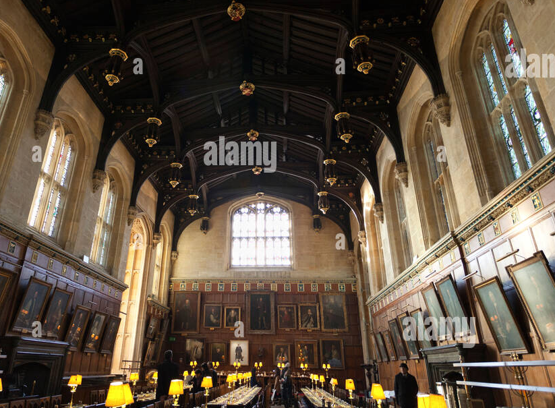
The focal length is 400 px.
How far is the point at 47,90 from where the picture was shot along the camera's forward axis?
382 inches

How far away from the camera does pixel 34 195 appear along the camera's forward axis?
9546mm

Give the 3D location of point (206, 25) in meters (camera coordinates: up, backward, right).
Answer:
(5.82, -12.70, -2.34)

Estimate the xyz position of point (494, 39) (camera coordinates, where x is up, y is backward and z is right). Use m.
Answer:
(3.30, -8.33, 4.28)

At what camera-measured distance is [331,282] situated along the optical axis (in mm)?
22198

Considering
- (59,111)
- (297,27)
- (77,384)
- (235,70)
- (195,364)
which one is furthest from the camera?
(195,364)

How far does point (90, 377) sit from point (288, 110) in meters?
12.3

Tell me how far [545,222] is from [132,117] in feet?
37.7

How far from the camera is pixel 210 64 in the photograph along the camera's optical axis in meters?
14.4

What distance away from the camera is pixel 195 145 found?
1624 cm

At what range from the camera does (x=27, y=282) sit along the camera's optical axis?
9.00 meters

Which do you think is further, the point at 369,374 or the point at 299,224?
the point at 299,224

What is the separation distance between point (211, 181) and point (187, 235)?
483 cm

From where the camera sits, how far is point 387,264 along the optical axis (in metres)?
16.0

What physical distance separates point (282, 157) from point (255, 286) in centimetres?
717

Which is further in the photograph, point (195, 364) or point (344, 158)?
point (195, 364)

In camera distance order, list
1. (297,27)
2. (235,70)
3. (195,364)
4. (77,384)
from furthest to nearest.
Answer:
(195,364), (235,70), (297,27), (77,384)

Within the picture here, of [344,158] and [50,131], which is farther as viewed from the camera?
[344,158]

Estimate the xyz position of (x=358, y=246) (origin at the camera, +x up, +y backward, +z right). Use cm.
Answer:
(-223, -2225, 423)

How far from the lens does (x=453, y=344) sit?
932cm

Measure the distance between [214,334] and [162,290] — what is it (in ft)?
11.6

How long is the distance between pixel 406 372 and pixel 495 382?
154 centimetres

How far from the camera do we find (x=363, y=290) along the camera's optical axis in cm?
2085
